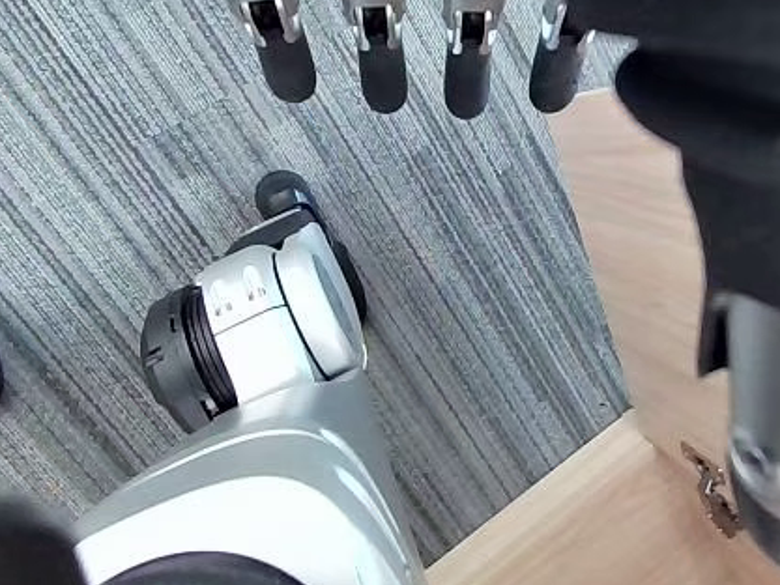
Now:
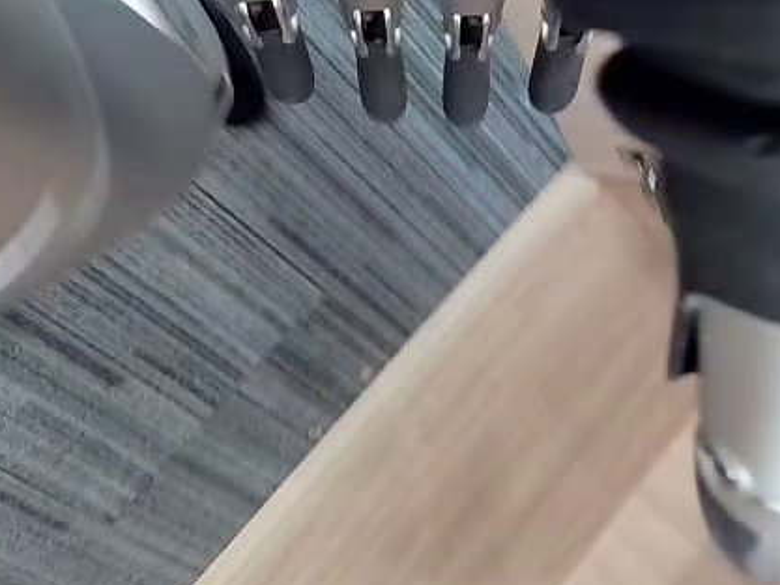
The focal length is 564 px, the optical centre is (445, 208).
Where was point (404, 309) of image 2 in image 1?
[450, 521]
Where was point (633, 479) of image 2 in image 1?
out of view
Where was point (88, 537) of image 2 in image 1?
out of view
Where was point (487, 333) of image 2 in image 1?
[524, 576]
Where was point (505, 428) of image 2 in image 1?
out of view
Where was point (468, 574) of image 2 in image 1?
out of view
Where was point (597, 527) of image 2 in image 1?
out of view
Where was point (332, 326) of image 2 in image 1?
hidden
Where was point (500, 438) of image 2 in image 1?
out of view
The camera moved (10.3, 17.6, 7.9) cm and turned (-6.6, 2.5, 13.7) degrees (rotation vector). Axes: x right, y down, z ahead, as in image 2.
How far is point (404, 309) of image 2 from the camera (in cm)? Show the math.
Same point in image 1: (450, 521)
Lens distortion: small
With the camera's turn undone = (450, 521) rotated by (6.6, -2.5, -13.7) degrees = (488, 434)
Disparity in y = 434 - 309 = 125 px
Pixels from centre = 434 - 208 = 226 px
Depth = (focal length * move down - pixels from centre * move ahead) / disparity = (564 * 17.6 - 226 * 7.9) / 125 = (9926.4 - 1785.4) / 125 = 8141 / 125 = 65.1 cm
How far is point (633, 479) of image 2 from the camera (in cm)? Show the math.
Same point in image 1: out of view, so can't triangulate
Depth by eye ~ 71.0 cm
